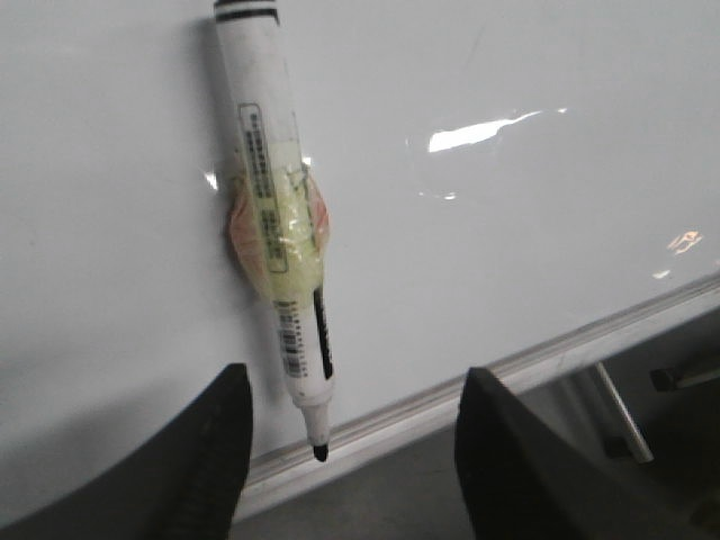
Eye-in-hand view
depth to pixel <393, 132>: 0.183 m
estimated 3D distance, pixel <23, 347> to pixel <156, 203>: 0.052 m
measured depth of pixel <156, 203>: 0.156 m
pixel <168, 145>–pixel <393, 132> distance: 0.071 m
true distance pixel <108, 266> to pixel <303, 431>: 0.091 m
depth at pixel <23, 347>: 0.152 m
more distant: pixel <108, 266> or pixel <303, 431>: Pixel <303, 431>
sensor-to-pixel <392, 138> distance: 0.184 m
